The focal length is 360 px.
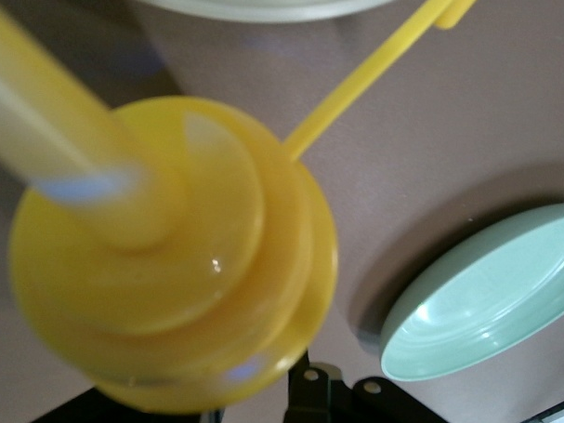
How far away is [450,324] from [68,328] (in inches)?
12.72

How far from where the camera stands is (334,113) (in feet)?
0.427

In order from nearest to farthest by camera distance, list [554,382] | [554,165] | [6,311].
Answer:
[6,311] < [554,165] < [554,382]

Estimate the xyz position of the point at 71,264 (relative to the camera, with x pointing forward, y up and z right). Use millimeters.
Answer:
(68, -10, -40)

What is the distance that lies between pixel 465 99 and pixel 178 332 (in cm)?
15.5

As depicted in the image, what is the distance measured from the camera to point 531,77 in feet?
0.533

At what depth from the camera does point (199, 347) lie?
0.224ft

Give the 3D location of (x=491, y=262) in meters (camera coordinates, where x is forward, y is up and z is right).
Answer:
(0.260, -0.038, 0.155)

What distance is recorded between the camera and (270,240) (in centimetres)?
7.5

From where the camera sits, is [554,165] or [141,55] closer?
[141,55]

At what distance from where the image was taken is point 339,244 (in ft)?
0.651

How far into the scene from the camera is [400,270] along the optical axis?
23.4cm

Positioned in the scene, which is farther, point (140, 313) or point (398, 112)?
point (398, 112)

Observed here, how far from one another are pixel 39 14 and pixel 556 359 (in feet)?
2.462

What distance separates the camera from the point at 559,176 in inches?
8.64

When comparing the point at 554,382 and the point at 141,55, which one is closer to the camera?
the point at 141,55

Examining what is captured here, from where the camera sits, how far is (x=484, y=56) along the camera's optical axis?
0.147 m

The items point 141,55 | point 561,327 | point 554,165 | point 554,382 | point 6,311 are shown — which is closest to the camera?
point 141,55

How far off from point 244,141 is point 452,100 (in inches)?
4.62

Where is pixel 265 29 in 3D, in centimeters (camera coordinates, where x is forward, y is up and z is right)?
(11.5, 5.8, -0.5)

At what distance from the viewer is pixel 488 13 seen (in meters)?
0.135

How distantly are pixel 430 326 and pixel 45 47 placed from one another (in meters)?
0.315
